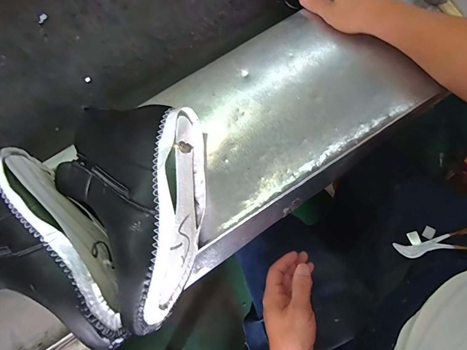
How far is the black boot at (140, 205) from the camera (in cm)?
36.7
